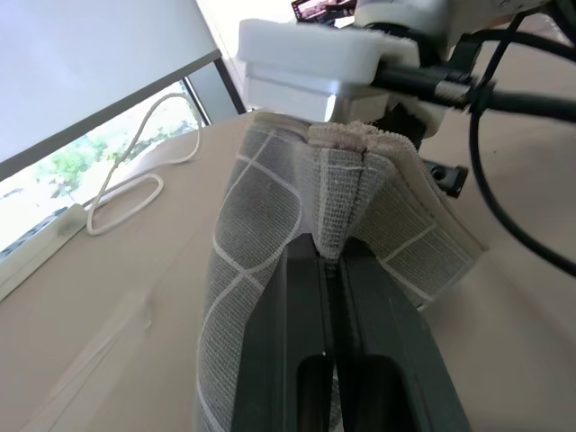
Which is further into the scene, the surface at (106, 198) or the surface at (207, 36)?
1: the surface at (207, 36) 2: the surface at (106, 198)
1
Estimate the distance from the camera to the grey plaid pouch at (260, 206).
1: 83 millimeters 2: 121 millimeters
2
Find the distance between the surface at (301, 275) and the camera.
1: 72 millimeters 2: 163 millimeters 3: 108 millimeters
1
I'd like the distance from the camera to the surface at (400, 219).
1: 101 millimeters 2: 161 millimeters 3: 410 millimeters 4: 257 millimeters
1
